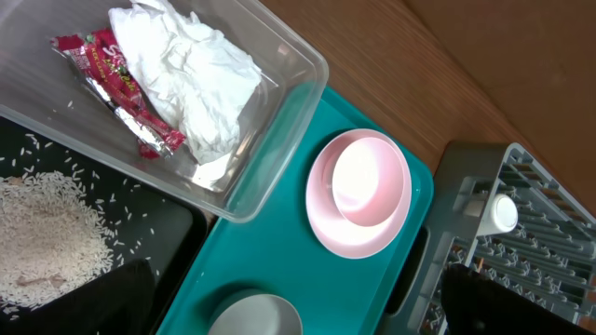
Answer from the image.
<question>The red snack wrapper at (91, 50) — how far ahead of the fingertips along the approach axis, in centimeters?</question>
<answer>21.9 cm.</answer>
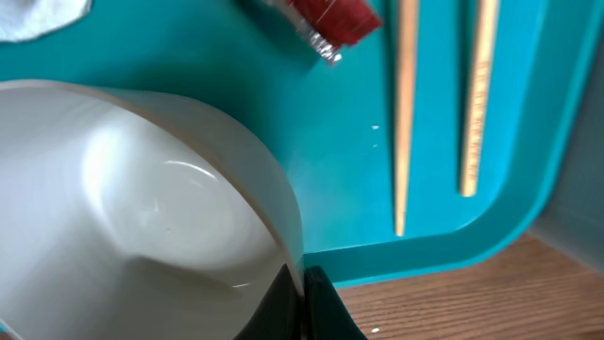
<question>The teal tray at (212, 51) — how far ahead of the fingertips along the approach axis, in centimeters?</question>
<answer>6.3 cm.</answer>
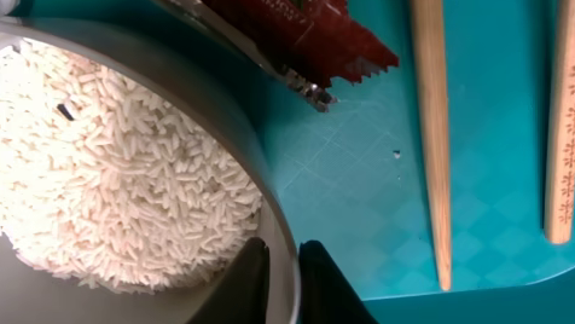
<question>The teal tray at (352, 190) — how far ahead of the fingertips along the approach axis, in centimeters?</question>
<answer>3.8 cm.</answer>
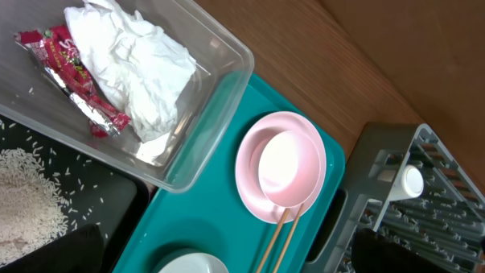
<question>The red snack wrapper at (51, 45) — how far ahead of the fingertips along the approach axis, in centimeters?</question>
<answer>22.0 cm.</answer>
